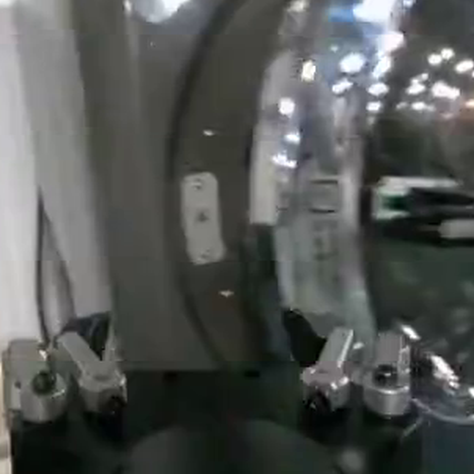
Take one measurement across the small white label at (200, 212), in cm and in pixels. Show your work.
True span ≈ 8.2 cm
Endpoints: (197, 175), (206, 262)
Span in the image = √((206 − 197)² + (262 − 175)²) = 87 px
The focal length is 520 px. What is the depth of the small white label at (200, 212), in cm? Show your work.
Distance = focal length × true span ÷ span in the image = 520 × 8.2 ÷ 87 = 49.0 cm
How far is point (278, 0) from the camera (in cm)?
46.9
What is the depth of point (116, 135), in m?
0.459
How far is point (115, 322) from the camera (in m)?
0.488
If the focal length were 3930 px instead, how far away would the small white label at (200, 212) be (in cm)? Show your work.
Distance = focal length × true span ÷ span in the image = 3930 × 8.2 ÷ 87 = 370.4 cm
